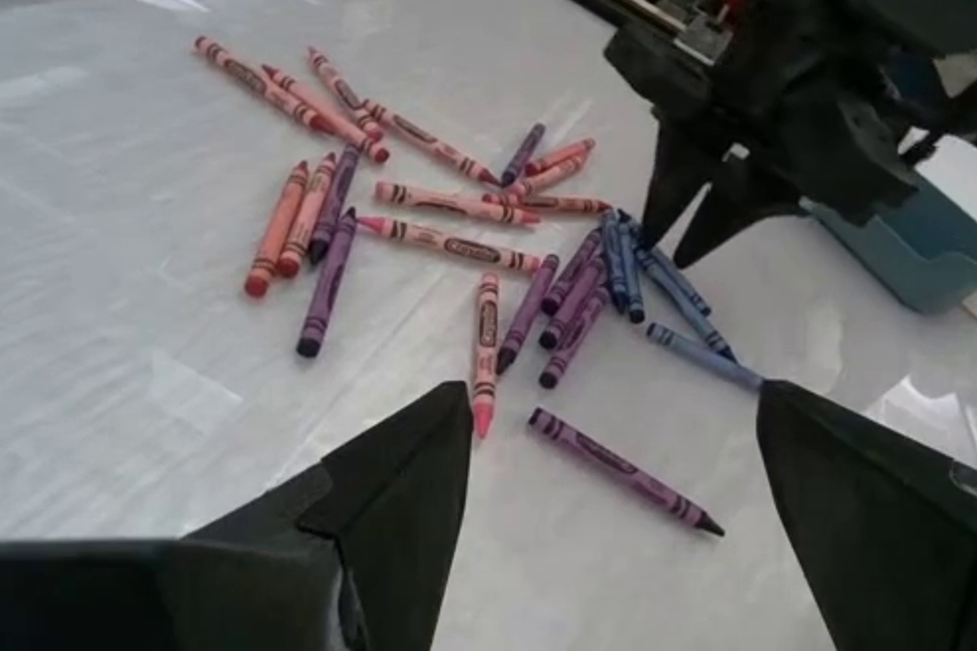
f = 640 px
Query: You're trying to reach the purple crayon seen at (547, 425). Move left or right?
Result: Left
Query: depth of the pink crayon seen at (395, 194)
Result: 11.6 inches
Query: Is the gripper going to be short of the purple crayon seen at (547, 425) even after moving 10 inches in the direction it points?
Result: Nope
Query: what's the in-plane offset to the pink crayon seen at (395, 194) from the tool tip's line
Result: Left 3.3 inches, up 0.0 inches
Query: How far is the blue crayon seen at (662, 336) from the end of the gripper fingers?
Result: 8.1 inches
Query: For pointing straight at the purple crayon seen at (547, 425), is the needed shift up or down in the camera frame?
Result: Down
